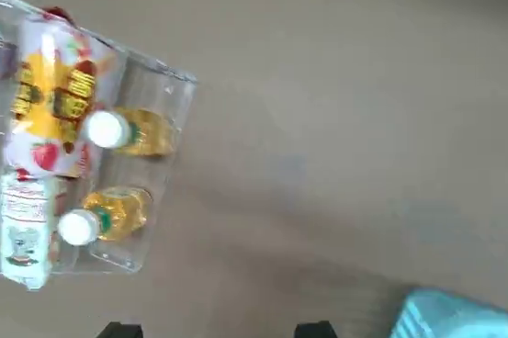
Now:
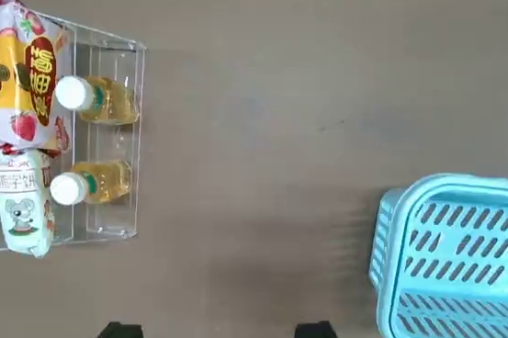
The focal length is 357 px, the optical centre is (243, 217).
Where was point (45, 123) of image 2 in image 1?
[70, 150]
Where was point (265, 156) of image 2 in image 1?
[296, 223]
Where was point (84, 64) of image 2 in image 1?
[127, 82]
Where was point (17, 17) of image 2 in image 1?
[65, 38]
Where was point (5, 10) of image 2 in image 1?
[53, 28]
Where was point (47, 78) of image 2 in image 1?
[83, 103]
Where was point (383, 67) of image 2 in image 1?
[447, 160]
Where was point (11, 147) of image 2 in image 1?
[27, 174]
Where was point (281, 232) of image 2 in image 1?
[294, 305]
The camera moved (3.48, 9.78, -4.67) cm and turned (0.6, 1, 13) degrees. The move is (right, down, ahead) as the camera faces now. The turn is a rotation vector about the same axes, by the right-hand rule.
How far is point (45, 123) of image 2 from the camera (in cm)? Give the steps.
In image 1: (70, 150)
Lens distortion: small
With the camera's turn undone = (70, 150) rotated by (-0.6, -1, -13) degrees = (52, 195)
Shift in y = 195 - 123 = 72 px
Pixels from centre = 195 - 217 = -22 px
Depth = (focal length * move down - pixels from centre * move ahead) / shift = (357 * 9.78 - (-22) * (-4.67)) / 72 = (3491.46 - 102.74) / 72 = 3388.72 / 72 = 47.1 cm
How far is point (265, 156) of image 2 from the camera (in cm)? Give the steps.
In image 1: (296, 223)
Lens distortion: small
With the camera's turn undone = (296, 223) rotated by (-0.6, -1, -13) degrees = (290, 215)
Shift in y = 215 - 156 = 59 px
Pixels from centre = 215 - 217 = -2 px
Depth = (focal length * move down - pixels from centre * move ahead) / shift = (357 * 9.78 - (-2) * (-4.67)) / 59 = (3491.46 - 9.34) / 59 = 3482.12 / 59 = 59.0 cm
